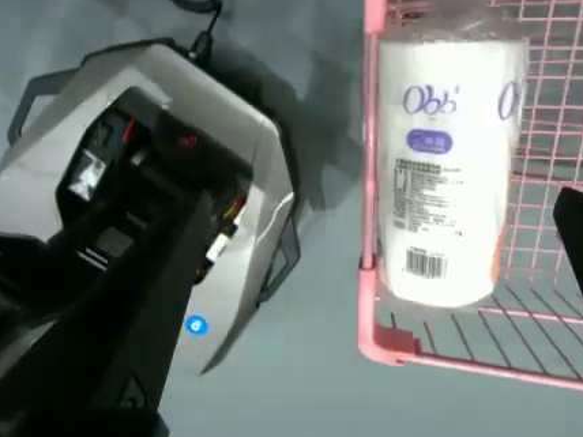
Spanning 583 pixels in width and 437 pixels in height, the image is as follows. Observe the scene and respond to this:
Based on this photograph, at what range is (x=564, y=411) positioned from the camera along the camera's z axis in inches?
43.21

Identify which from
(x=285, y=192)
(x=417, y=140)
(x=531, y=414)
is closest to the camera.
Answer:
(x=417, y=140)

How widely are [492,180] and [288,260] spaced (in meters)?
0.748

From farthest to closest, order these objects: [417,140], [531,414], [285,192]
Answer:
[531,414] > [285,192] > [417,140]

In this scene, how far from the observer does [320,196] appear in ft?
3.330

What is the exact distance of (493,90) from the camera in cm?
23.7

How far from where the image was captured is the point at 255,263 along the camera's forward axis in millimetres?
936

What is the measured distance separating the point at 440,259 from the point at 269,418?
125.2 cm

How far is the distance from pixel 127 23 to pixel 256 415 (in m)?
1.111

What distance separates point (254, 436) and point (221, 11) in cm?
120.9

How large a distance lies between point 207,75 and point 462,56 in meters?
0.600

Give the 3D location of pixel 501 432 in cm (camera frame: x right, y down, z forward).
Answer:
(59.3, 60.7, 118.0)

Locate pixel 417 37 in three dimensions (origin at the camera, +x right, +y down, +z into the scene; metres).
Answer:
(0.071, -0.103, 0.244)

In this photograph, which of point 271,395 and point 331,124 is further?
point 271,395

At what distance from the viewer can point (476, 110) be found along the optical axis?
9.37 inches

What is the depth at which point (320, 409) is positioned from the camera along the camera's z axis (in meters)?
1.293

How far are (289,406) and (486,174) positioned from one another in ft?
4.019

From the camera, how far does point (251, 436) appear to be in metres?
1.409

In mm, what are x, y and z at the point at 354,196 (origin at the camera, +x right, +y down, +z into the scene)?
(145, -48, 998)

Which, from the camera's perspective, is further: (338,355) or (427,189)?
(338,355)

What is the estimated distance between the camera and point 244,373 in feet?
4.261

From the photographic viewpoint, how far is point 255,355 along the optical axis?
4.129ft

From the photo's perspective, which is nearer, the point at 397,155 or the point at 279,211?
the point at 397,155
